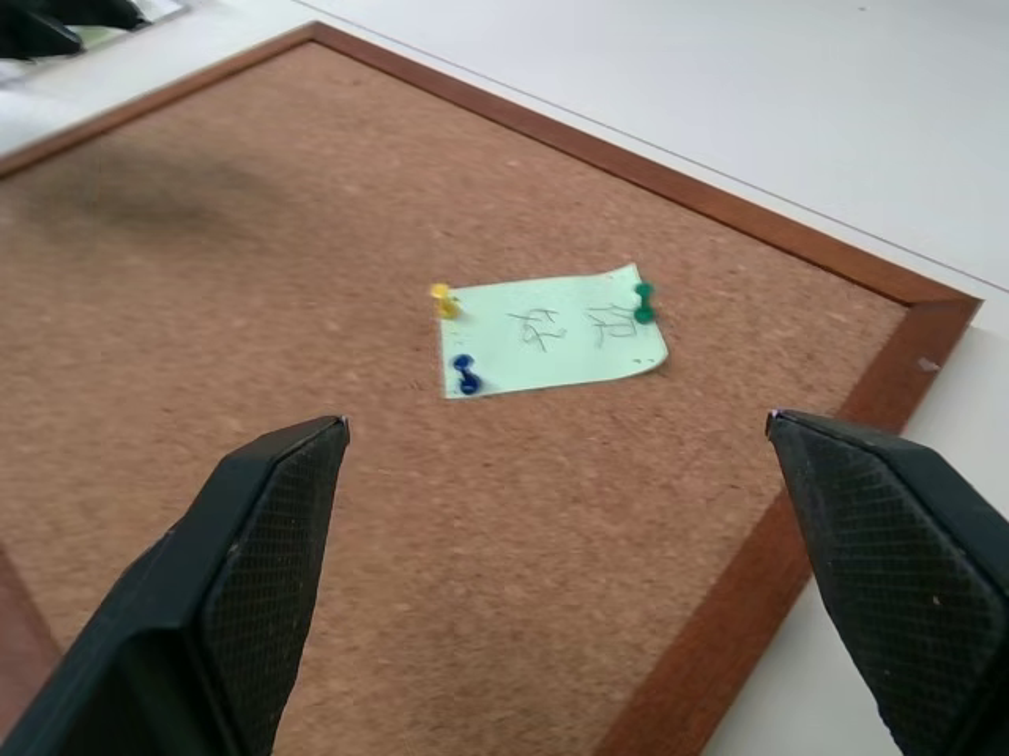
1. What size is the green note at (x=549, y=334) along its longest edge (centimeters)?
7.7 centimeters
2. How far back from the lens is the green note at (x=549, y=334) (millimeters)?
216 millimeters
